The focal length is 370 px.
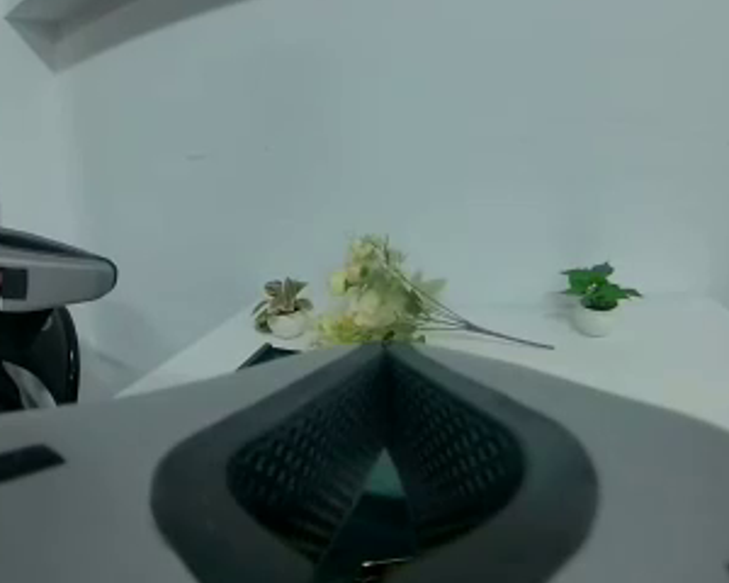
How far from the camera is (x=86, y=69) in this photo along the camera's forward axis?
70.2 centimetres

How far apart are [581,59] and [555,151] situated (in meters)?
0.139

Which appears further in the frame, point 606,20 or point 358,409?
point 606,20

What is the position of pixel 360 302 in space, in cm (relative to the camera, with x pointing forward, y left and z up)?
(49.7, 0.5, -1.5)

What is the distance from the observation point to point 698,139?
0.373 meters

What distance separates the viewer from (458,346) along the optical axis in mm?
494

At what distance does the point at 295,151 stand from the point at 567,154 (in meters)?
0.436

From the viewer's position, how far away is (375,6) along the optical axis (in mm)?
441

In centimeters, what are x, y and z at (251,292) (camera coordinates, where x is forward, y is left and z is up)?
(74.3, 22.4, -0.8)

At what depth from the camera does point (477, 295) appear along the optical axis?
0.583 metres

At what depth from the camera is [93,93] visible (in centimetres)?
71.8

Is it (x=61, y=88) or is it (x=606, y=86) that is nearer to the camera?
(x=606, y=86)

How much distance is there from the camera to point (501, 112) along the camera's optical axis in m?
0.454

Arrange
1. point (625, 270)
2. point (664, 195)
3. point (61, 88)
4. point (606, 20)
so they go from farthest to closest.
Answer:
point (61, 88), point (625, 270), point (664, 195), point (606, 20)

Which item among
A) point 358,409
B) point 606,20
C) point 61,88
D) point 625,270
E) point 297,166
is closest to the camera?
point 358,409

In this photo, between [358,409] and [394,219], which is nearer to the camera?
[358,409]

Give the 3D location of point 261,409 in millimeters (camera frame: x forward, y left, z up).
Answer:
(84, 23, -27)

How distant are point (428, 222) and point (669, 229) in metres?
0.370

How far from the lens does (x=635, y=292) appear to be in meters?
0.406

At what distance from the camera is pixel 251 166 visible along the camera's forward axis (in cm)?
63.0

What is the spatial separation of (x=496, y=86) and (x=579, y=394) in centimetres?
49.0

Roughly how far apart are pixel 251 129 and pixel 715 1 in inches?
31.08

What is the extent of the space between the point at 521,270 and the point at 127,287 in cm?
92.6
